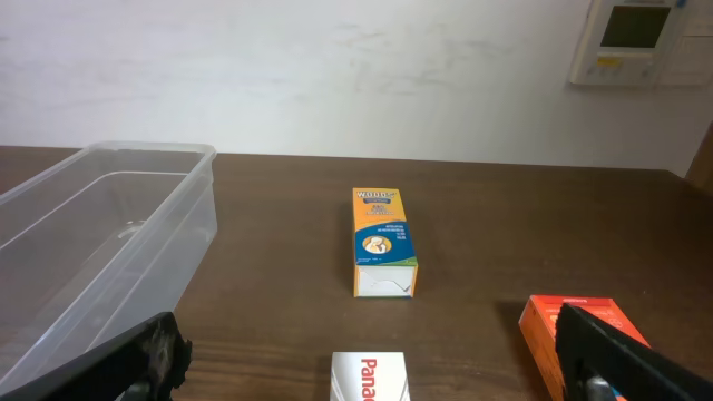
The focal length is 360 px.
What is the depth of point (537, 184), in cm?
56.4
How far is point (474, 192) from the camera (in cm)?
53.3
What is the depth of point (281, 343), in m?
0.291
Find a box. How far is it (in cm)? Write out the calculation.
Pixel: (384, 254)
Opposite edges: (353, 242), (411, 242)
Apparent span = 411 - 353 = 58 px
Actual span ≈ 5.6 cm
Distance = focal length × actual span / apparent span = 360 × 5.6 / 58 = 34.8 cm
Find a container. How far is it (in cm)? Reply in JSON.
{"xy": [109, 227], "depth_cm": 40.2}
